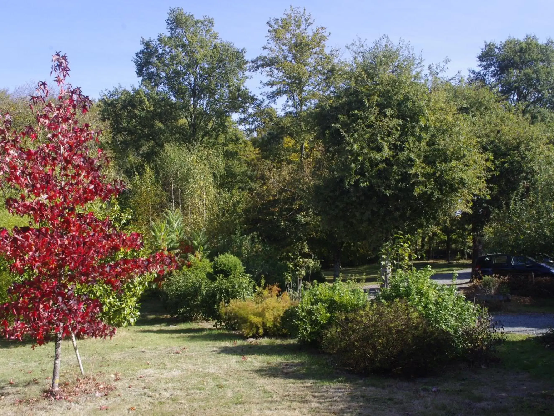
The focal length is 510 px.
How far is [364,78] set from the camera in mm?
17534

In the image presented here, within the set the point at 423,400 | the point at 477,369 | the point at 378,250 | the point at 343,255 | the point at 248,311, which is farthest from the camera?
the point at 343,255

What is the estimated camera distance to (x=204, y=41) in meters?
33.7

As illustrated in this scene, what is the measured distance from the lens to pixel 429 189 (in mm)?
15551

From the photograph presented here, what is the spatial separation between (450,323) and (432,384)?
1193 millimetres

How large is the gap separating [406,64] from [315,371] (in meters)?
12.8

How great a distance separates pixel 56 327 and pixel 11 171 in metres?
2.13

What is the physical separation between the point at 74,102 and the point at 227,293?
306 inches

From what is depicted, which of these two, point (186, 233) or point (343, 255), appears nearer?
point (186, 233)

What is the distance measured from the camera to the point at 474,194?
734 inches

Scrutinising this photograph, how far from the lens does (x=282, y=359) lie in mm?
8977

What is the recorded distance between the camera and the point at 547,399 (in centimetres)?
615

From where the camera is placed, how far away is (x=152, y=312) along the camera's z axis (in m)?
18.7

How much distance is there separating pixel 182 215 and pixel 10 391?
1949 centimetres

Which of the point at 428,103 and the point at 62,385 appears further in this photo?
the point at 428,103

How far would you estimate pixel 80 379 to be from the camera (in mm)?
7384

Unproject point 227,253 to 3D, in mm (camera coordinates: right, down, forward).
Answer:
(-1827, 1665, 18764)

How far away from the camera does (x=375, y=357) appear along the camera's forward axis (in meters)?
7.47

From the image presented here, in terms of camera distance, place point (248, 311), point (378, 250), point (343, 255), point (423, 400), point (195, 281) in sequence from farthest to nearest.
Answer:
point (343, 255) > point (378, 250) > point (195, 281) > point (248, 311) > point (423, 400)

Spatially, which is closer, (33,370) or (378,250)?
(33,370)

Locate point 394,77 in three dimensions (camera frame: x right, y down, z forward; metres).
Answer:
(3.85, -4.27, 16.80)

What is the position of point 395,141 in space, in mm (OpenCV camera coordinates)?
(3745, -2092, 16097)

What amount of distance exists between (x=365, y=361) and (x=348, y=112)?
37.4ft
